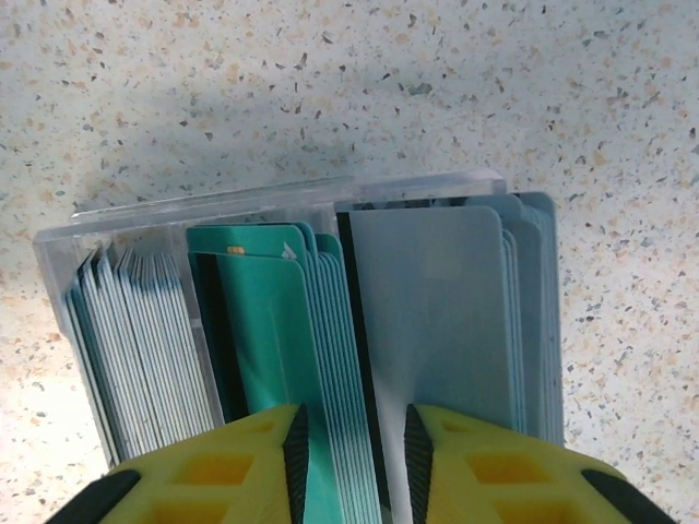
Seen from the camera, the spot at pixel (x=351, y=84) lies at a depth of 5 in.
Relative to the camera, the spot at pixel (x=523, y=161) sits at a depth of 6 in.
The spot at pixel (x=170, y=52) appears at a camera distance of 5 in.
distance from the spot at pixel (x=115, y=151) to the spot at pixel (x=351, y=84) is roughly 3 in
The spot at pixel (x=115, y=151) has a depth from the camera of 5 in.
Measured from the camera, the spot at pixel (x=66, y=150) is 5 in away.
The spot at pixel (x=465, y=92) lies at roughly 5 in from the camera.
Looking through the camera, the spot at pixel (x=6, y=135) is about 5 in away.
